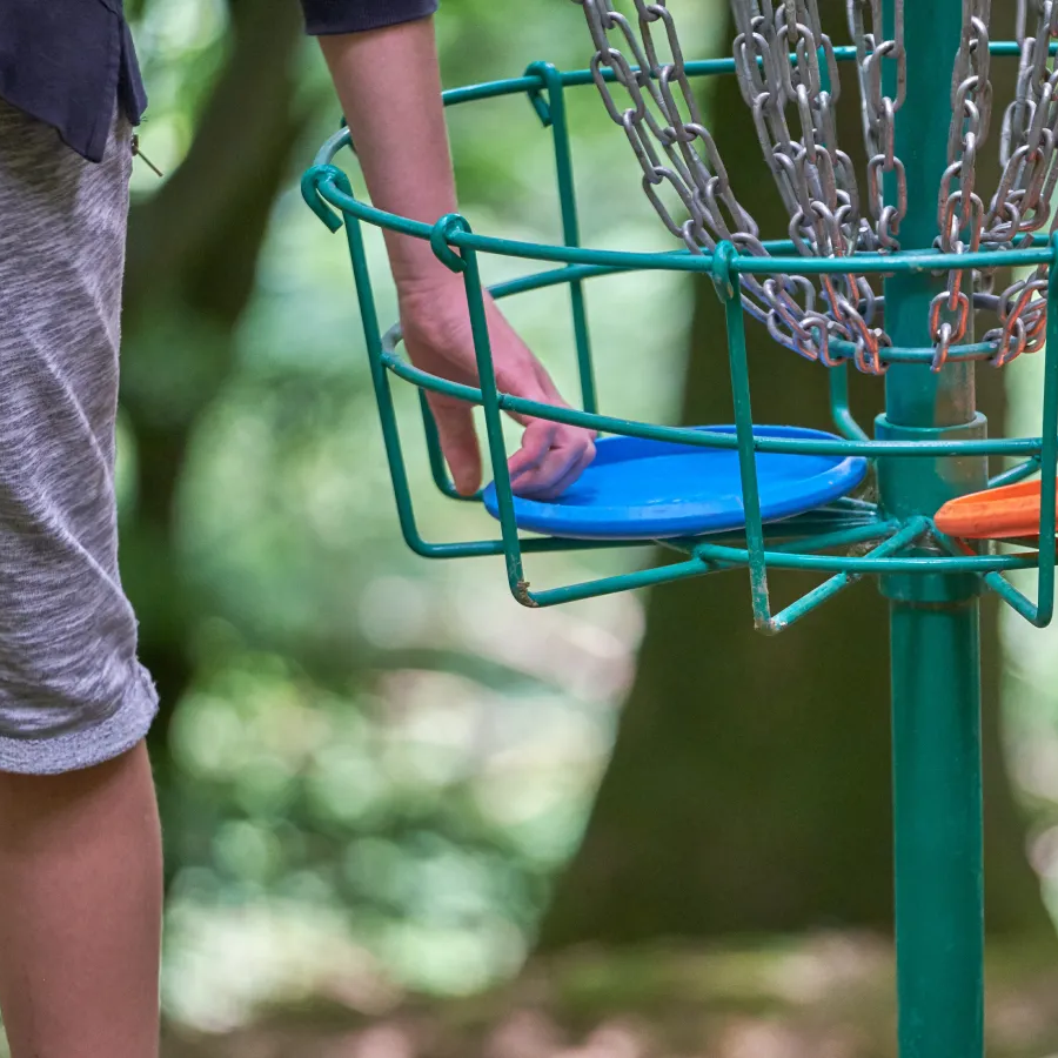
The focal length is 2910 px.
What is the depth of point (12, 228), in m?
1.759
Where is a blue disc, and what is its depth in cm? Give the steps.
Pixel: (683, 490)
Opposite edges: (491, 513), (864, 467)
Size in the image = √((864 − 491)² + (513 − 467)²) = 376 px
Real size ≈ 22.3 cm
Depth = focal length × real size ÷ size in the image = 2910 × 22.3 ÷ 376 = 172.6 cm
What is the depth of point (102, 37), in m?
1.754
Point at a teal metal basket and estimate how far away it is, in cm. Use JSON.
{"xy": [903, 447], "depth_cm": 152.0}
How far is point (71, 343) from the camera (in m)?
1.828
